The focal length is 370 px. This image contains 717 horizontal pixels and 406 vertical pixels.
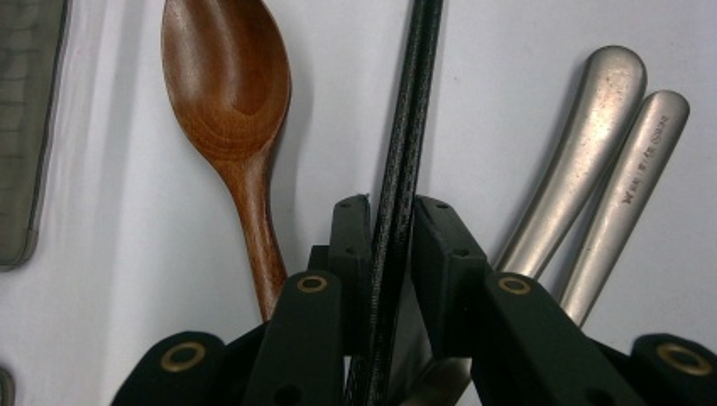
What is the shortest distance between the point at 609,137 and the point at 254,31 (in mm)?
112

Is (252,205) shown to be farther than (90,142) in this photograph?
No

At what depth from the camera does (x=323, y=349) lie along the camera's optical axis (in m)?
0.054

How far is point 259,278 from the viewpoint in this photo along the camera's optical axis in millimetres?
107

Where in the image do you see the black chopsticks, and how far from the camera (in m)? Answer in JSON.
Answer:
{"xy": [405, 144], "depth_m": 0.099}

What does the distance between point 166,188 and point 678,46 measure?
173mm

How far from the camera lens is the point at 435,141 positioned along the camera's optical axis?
11.9 cm

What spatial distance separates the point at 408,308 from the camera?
102mm

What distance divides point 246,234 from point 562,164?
96 millimetres

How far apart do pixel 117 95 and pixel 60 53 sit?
2.9 centimetres

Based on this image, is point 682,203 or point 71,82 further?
point 71,82

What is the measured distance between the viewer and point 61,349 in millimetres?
124

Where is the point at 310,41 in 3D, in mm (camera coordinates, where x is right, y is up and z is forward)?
(-17, 57, 129)

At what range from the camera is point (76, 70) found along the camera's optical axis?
138 millimetres

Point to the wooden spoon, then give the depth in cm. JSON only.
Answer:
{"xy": [232, 109], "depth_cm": 11.3}

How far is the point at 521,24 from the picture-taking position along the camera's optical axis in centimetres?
12.1

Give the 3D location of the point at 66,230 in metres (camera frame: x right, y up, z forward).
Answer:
(-0.104, -0.010, 0.129)

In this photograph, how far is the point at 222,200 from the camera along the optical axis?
12.4 cm

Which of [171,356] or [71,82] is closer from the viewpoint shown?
[171,356]
